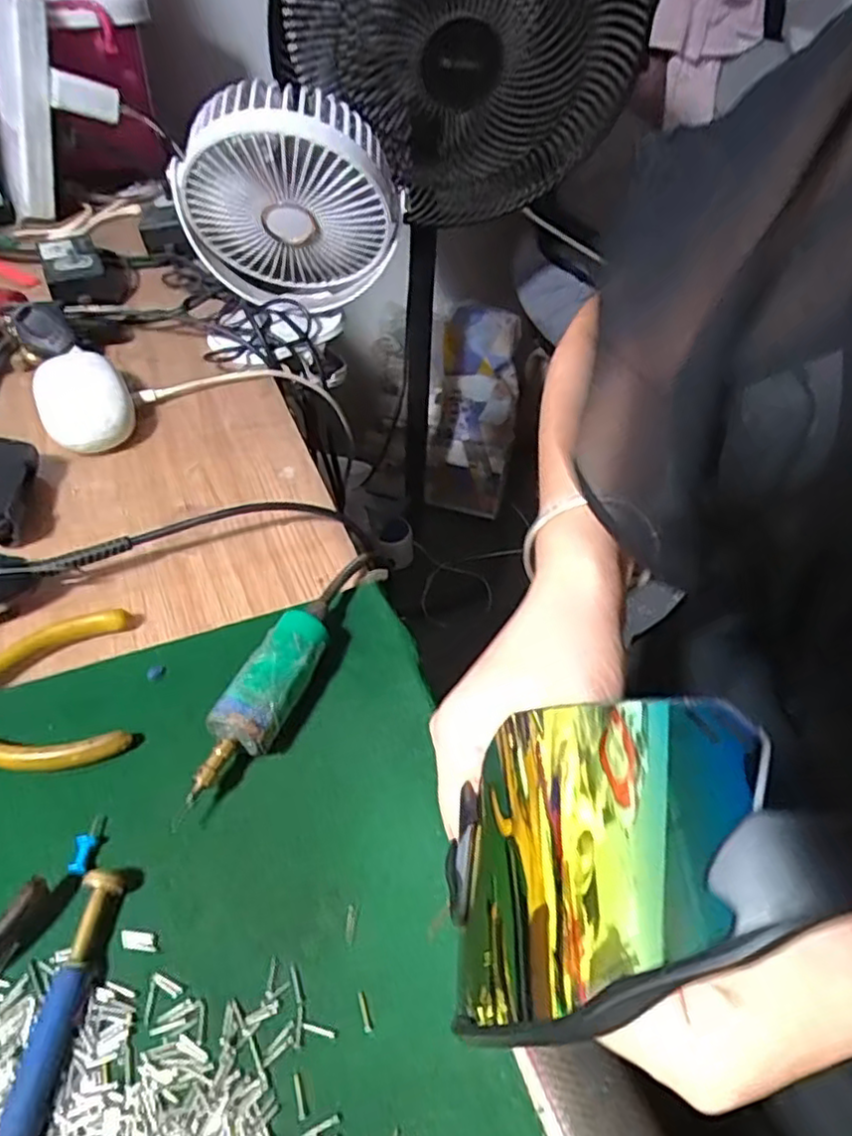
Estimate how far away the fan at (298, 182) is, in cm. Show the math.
Endpoints: (173, 196), (400, 198)
True size ~ 17.1 cm
Size in the image = sqrt((400 - 173)**2 + (198 - 196)**2) = 227 px
Focal length ~ 680 px
Distance = focal length * true size / size in the image = 680 * 17.1 / 227 = 51.2 cm
